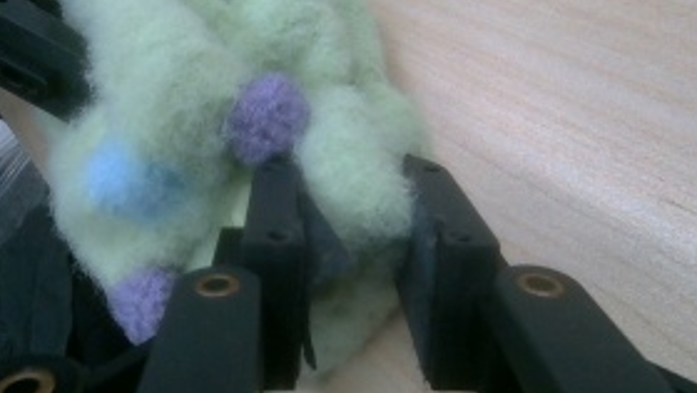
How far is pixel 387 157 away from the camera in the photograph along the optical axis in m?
0.096

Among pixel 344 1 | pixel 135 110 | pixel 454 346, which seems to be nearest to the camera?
pixel 454 346

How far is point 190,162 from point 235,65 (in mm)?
20

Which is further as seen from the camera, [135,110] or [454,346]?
[135,110]

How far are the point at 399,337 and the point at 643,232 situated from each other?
0.049 m

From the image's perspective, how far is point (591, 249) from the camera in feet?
0.358

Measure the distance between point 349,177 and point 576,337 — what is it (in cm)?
4.1

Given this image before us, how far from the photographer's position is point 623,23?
0.403 ft

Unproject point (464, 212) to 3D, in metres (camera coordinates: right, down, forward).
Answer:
(0.017, 0.002, 0.083)

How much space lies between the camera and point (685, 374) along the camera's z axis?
3.81 inches

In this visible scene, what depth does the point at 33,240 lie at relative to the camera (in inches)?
11.52

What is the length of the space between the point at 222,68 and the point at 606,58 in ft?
0.273

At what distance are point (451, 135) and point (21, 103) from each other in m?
0.175

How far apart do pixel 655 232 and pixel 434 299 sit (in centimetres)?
5.3

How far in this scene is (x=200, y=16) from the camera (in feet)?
0.340

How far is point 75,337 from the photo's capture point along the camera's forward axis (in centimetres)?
25.8

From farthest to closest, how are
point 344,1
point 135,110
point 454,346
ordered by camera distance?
1. point 344,1
2. point 135,110
3. point 454,346

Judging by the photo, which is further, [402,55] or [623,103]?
[402,55]

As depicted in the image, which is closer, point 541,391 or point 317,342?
point 541,391

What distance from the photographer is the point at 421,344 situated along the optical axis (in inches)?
3.26

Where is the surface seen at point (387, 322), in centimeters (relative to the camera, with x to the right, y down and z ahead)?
(0.7, 2.3, 10.3)

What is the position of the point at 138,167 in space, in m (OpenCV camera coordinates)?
(-0.040, -0.005, 0.099)

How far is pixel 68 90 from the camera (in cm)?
11.6
